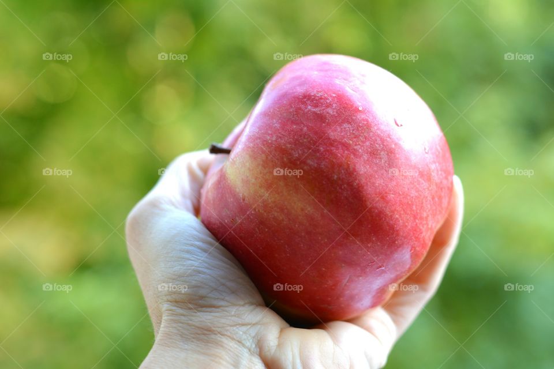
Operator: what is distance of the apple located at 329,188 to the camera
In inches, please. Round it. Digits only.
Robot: 9
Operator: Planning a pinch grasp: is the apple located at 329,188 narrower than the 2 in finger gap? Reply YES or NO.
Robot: NO
